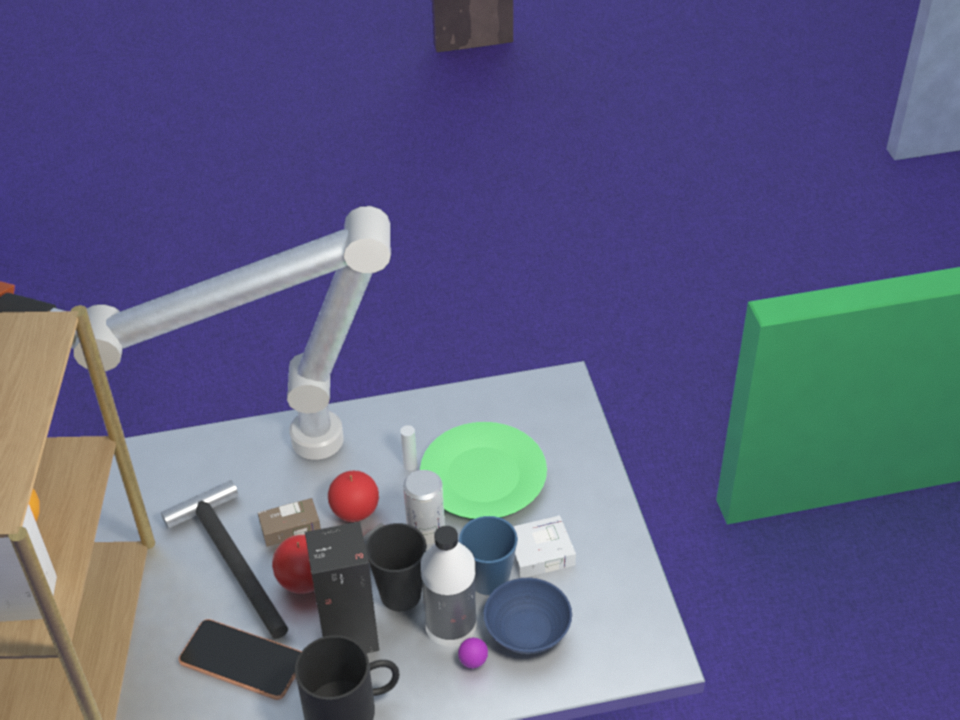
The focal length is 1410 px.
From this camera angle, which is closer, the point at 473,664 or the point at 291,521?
the point at 473,664

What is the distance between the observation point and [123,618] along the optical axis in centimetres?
191.3

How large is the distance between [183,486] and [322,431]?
219 millimetres

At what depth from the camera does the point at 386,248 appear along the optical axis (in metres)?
1.833

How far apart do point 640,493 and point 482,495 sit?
1.256 meters

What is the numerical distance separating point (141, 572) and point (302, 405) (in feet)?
1.060

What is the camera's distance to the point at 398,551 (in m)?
1.922

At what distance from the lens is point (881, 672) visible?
2.908 meters

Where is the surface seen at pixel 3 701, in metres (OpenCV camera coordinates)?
(-0.616, 0.442, 1.825)

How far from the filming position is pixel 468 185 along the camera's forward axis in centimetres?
406.5

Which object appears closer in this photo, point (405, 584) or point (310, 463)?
point (405, 584)

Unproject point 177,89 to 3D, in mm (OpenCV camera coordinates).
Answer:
(-950, -849, 4430)

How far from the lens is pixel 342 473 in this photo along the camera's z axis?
2.015m

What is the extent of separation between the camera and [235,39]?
4.626 meters

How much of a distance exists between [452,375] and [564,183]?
0.826 metres

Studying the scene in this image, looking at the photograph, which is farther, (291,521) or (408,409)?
(408,409)

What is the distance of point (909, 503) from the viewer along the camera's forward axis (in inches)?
126.68

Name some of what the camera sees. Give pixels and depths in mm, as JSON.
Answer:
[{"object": "cylinder", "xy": [409, 447], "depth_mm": 2060}, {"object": "phone", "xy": [241, 659], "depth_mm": 1861}]
